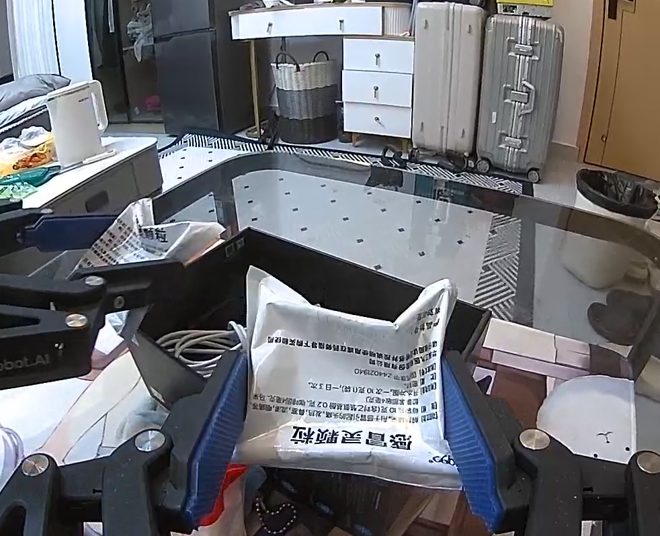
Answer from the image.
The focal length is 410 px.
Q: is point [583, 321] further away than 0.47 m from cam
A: No.
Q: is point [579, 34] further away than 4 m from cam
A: No.
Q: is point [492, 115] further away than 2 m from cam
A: No.
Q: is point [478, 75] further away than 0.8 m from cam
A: Yes.
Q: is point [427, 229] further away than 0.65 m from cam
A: No.
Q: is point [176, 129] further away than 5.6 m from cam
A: No.
